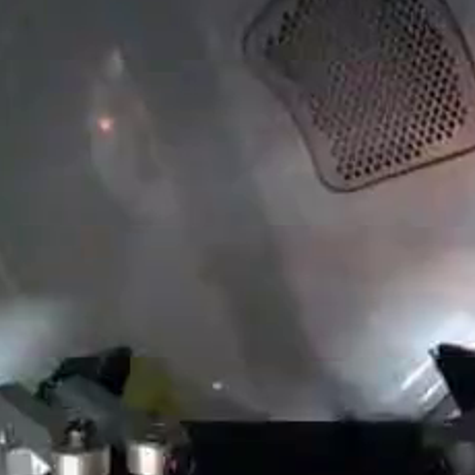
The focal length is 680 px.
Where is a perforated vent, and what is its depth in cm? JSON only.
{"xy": [368, 52], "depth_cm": 62.8}
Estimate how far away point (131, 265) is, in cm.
64.4
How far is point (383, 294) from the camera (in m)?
0.66
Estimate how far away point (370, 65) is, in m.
0.63
